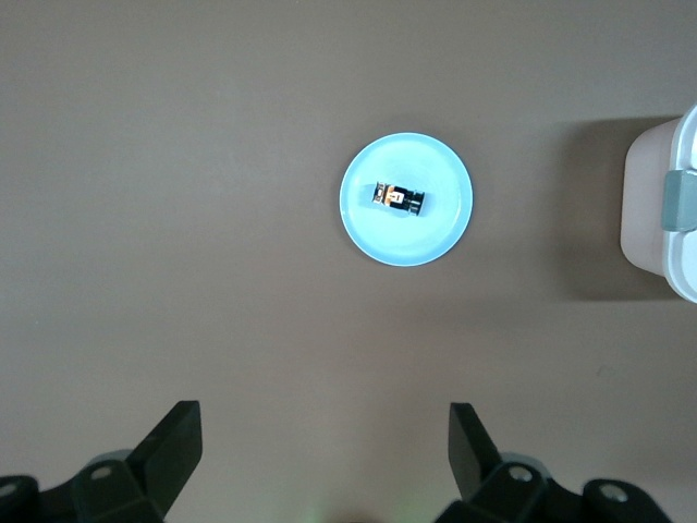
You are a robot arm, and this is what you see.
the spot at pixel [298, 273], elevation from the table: 0 mm
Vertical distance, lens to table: 623 mm
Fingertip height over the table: 471 mm
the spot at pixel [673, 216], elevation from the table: 158 mm
